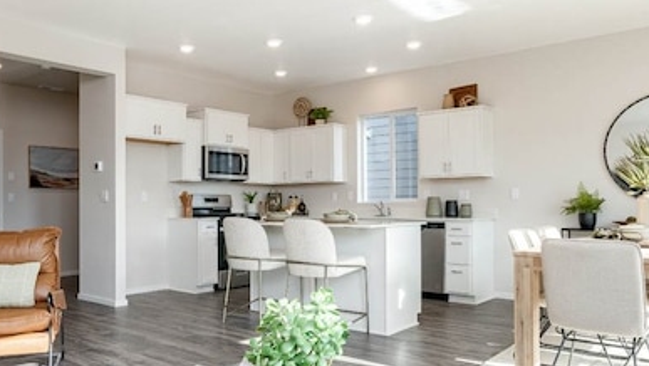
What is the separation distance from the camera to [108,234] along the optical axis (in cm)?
540

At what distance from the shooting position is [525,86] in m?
6.01

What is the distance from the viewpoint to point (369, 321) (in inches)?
171

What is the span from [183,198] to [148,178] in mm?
500

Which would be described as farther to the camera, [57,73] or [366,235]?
[57,73]

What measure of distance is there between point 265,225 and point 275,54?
2097mm

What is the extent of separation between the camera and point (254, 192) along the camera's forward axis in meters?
7.65

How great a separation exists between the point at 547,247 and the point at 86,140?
15.5ft

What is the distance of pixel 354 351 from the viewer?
3765mm

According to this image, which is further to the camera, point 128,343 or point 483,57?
point 483,57

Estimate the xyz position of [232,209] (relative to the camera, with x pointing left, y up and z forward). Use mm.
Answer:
(1250, -354, 7166)

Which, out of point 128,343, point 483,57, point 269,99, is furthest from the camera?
point 269,99

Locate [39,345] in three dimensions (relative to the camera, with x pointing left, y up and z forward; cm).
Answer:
(149, -85, 267)

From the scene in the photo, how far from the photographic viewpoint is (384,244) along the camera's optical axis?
4.29 metres

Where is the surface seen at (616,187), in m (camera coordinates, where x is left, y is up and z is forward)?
(-2.75, -0.05, 5.42)

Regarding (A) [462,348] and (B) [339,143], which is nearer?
(A) [462,348]

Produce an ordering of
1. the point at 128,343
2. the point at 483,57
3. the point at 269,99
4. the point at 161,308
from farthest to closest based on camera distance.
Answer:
the point at 269,99 > the point at 483,57 > the point at 161,308 > the point at 128,343

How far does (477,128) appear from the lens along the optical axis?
6.09 m

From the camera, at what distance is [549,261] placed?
116 inches

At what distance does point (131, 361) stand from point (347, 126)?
182 inches

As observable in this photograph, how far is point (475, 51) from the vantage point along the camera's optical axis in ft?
19.9

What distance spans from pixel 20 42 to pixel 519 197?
16.8 ft

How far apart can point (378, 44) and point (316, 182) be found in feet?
7.37
